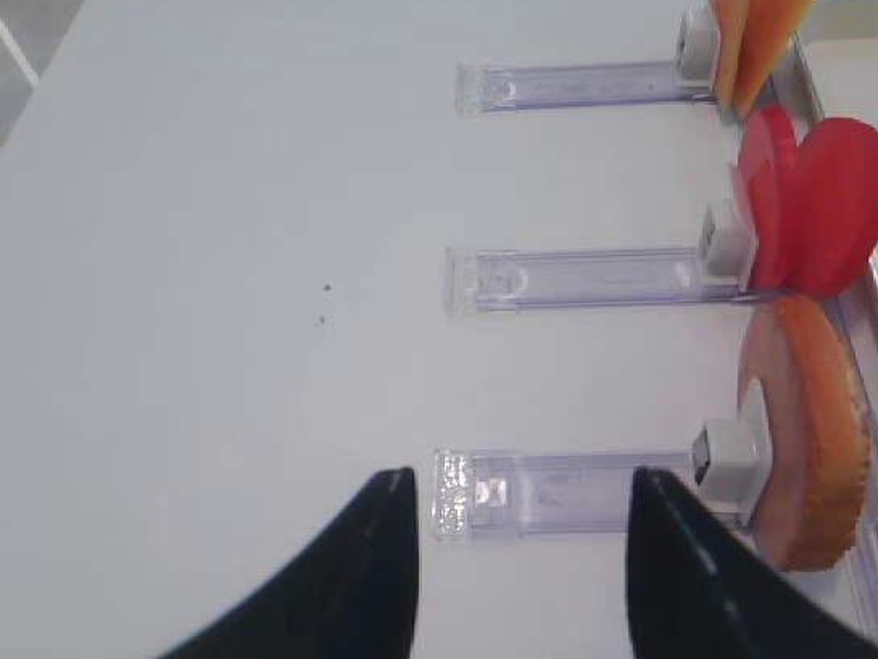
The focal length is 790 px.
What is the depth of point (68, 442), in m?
0.363
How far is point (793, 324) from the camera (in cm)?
26.2
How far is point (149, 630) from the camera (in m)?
0.312
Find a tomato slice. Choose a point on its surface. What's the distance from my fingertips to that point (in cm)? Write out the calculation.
Where the fingertips would meet: pixel (524, 499), depth ≈ 12.1 cm
Tomato slice: pixel (843, 155), depth ≈ 33.4 cm
Ahead = object depth − fingertip depth = 33.4 − 12.1 = 21.3 cm
Right of the fingertips ≈ 13.6 cm
Down from the fingertips ≈ -9.6 cm
Distance = √(ahead² + right² + down²) = √(21.3² + 13.6² + (-9.6)²) = 27.0 cm
